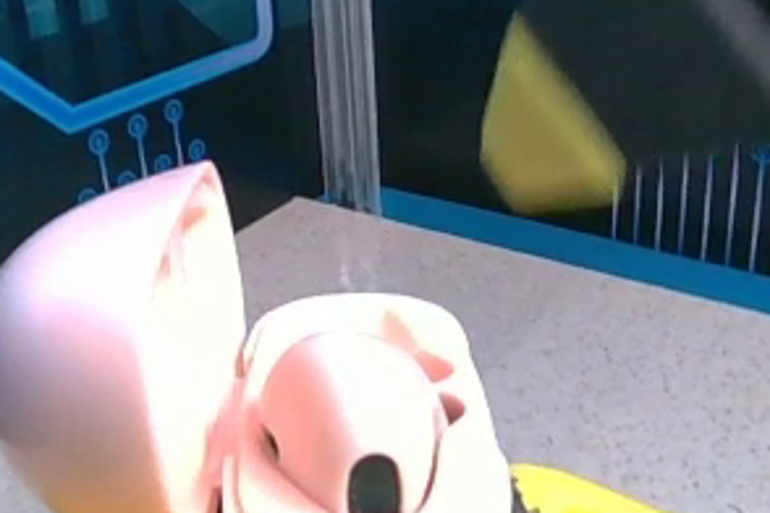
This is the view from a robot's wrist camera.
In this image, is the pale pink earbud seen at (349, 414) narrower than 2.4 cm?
yes

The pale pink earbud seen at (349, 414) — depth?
The camera is 2.7 in from the pale pink earbud seen at (349, 414).

